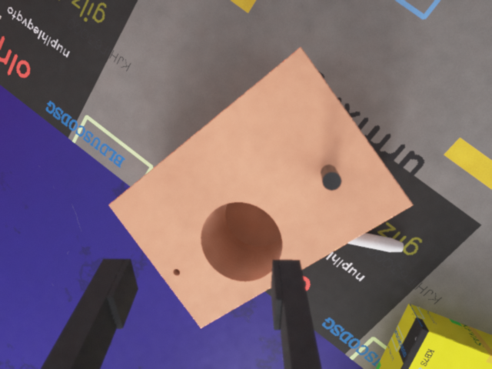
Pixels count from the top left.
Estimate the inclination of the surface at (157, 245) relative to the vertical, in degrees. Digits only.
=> 90
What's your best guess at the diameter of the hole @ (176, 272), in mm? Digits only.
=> 4
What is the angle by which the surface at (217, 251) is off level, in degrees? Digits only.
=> 90
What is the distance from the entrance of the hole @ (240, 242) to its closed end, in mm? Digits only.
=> 51
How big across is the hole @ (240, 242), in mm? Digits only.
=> 45
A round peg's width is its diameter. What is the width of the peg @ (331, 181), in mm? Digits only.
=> 8
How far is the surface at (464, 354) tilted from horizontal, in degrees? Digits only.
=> 0
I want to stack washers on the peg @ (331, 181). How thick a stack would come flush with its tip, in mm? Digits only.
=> 24
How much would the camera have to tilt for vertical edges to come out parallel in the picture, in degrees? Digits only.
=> 74
